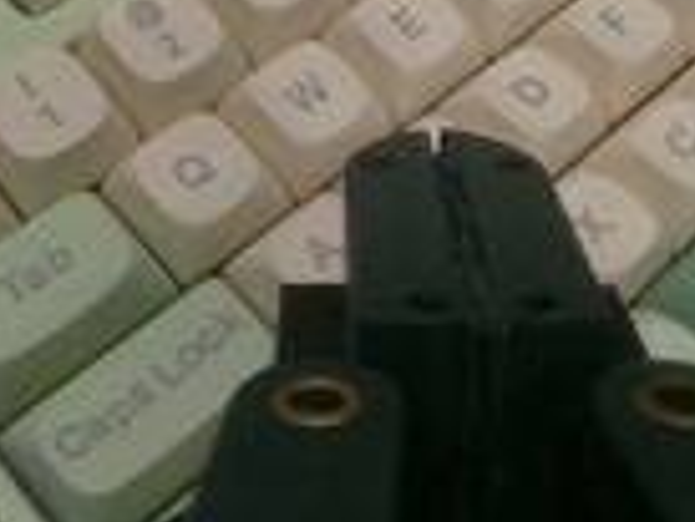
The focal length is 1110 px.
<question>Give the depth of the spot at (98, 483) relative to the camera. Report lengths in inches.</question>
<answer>about 4.7 inches</answer>
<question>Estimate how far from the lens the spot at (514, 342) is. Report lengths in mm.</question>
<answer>about 77 millimetres</answer>
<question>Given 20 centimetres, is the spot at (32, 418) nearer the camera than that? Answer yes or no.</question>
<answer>yes</answer>
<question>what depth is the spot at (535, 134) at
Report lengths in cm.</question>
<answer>about 14.6 centimetres</answer>
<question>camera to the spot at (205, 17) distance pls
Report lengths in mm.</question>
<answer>about 146 millimetres</answer>
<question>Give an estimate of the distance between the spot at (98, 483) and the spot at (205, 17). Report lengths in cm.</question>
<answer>about 6.3 centimetres</answer>
